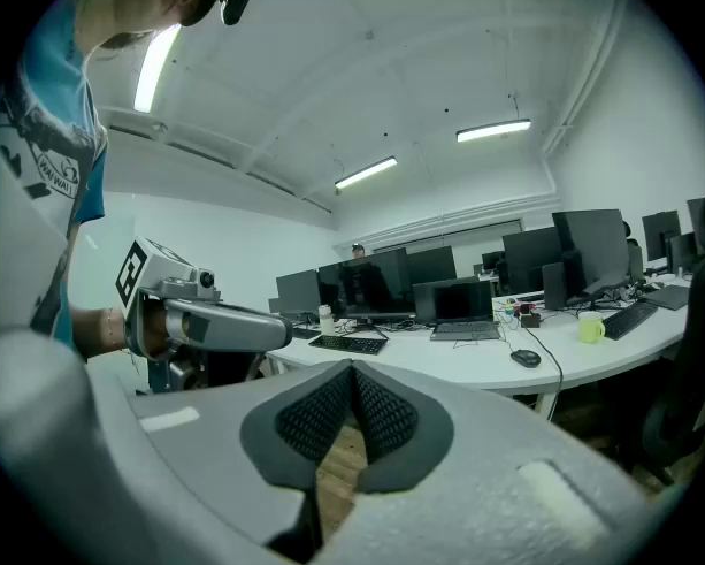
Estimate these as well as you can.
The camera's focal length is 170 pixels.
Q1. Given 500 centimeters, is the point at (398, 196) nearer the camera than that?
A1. yes

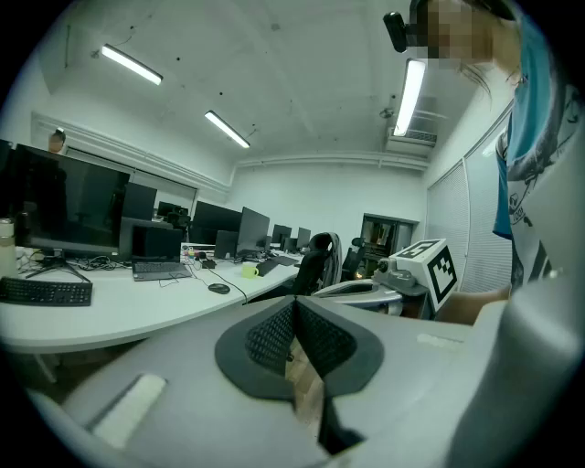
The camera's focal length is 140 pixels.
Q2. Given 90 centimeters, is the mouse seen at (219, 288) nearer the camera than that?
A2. yes

